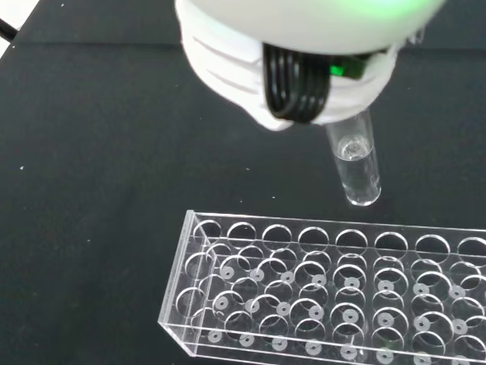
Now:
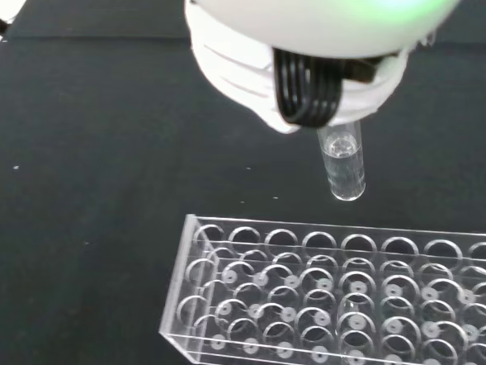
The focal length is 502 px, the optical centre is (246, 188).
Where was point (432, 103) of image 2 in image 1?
[425, 106]
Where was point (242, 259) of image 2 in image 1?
[238, 254]
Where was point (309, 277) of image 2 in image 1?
[304, 272]
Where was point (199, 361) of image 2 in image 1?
[196, 353]
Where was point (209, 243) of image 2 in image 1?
[207, 238]
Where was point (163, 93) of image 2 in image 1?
[165, 97]
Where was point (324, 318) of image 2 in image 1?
[319, 312]
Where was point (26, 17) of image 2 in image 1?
[35, 22]
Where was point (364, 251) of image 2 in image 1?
[357, 247]
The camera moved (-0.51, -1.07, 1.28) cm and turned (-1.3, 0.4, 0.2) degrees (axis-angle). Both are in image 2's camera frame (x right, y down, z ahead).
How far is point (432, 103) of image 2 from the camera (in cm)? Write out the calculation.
Match in image 1: (425, 106)
Lens distortion: small
With the camera's turn undone = (425, 106) rotated by (1.3, -0.4, -0.2) degrees = (421, 94)
Disparity in x = 421 - 432 = -11 px
Pixels from centre = 421 - 246 = 175 px
Depth = (focal length * move right - pixels from centre * move ahead) / disparity = (502 * (-0.51) - 175 * 1.28) / (-11) = (-256.02 - 224) / (-11) = -480.02 / (-11) = 43.6 cm
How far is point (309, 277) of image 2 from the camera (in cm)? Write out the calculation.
Match in image 1: (304, 272)
Lens distortion: small
With the camera's turn undone = (304, 272) rotated by (1.3, -0.4, -0.2) degrees = (301, 260)
Disparity in y = 260 - 277 = -17 px
Pixels from centre = 260 - 188 = 72 px
Depth = (focal length * move down - pixels from centre * move ahead) / disparity = (502 * (-1.07) - 72 * 1.28) / (-17) = (-537.14 - 92.16) / (-17) = -629.3 / (-17) = 37.0 cm
